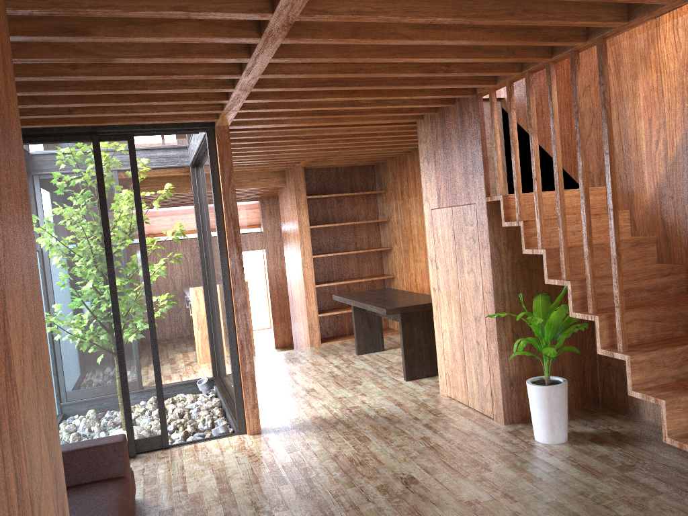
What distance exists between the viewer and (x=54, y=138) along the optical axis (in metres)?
4.01

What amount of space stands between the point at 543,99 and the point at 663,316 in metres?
2.10

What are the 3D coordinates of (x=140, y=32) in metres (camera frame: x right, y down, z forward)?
(-0.84, -0.90, 2.34)

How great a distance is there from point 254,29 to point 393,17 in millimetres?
581

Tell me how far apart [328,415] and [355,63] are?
277cm

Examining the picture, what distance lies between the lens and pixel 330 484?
3.47 meters

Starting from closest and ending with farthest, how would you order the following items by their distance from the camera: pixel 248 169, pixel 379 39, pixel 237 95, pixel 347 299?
pixel 379 39 < pixel 237 95 < pixel 347 299 < pixel 248 169

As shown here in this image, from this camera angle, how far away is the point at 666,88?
141 inches

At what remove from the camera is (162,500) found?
3.47 m

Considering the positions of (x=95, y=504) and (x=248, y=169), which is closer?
(x=95, y=504)

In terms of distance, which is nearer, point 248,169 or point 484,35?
point 484,35

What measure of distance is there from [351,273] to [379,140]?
2.69 meters

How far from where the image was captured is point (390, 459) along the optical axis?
3.75 m

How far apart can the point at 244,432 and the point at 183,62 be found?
283cm

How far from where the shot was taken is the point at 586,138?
4.27 metres

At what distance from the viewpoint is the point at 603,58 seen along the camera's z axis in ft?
9.76

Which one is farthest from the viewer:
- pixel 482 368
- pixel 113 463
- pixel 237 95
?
pixel 482 368

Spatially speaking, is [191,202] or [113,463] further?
[191,202]

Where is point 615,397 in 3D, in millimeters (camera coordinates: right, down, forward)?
(1876, 976, 4276)

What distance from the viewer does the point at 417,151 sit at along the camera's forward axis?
6.91 meters

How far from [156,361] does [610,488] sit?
304cm

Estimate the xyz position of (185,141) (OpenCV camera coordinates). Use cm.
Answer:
(-178, -127, 628)

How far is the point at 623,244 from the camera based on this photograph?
3.70 meters
